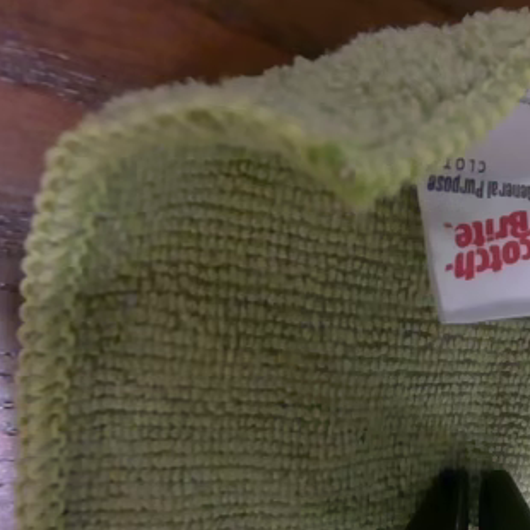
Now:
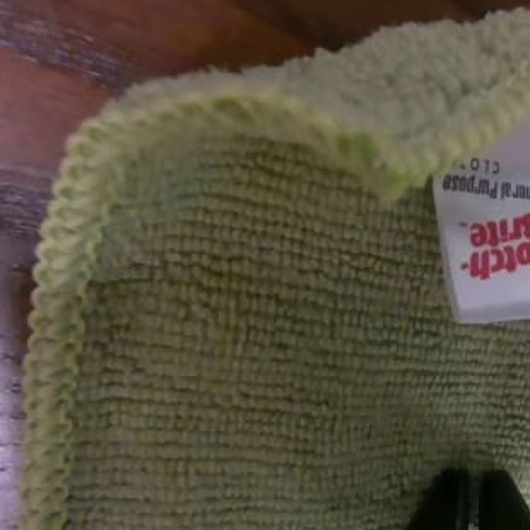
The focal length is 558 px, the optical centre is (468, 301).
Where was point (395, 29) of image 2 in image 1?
[373, 36]
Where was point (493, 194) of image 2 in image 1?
[479, 193]
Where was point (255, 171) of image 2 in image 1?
[239, 179]
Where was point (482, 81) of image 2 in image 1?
[458, 86]
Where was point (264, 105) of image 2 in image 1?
[236, 116]
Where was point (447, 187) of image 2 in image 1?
[431, 187]
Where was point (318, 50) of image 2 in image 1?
[298, 59]
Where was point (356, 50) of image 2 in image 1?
[334, 58]
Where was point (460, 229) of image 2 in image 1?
[445, 230]
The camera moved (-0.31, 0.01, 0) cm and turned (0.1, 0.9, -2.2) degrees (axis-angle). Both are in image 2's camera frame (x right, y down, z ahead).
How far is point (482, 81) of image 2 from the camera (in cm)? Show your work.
In image 1: (458, 86)
Lens distortion: small
Without the rotation = (458, 86) rotated by (-0.1, -0.9, 2.2) degrees = (457, 87)
Shift in x = 457 − 482 = -25 px
Pixels from centre = 457 − 468 = -11 px
Depth = (focal length × move right − pixels from centre × move ahead) / shift = (558 × (-0.31) − (-11) × 0) / (-25) = (-172.98 − 0) / (-25) = -172.98 / (-25) = 6.9 cm
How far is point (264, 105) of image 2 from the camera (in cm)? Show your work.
In image 1: (236, 116)
Lens distortion: small
Without the rotation = (236, 116) rotated by (-0.1, -0.9, 2.2) degrees = (233, 107)
Shift in x = 233 − 264 = -31 px
Pixels from centre = 233 − 468 = -235 px
Depth = (focal length × move right − pixels from centre × move ahead) / shift = (558 × (-0.31) − (-235) × 0) / (-31) = (-172.98 − 0) / (-31) = -172.98 / (-31) = 5.6 cm
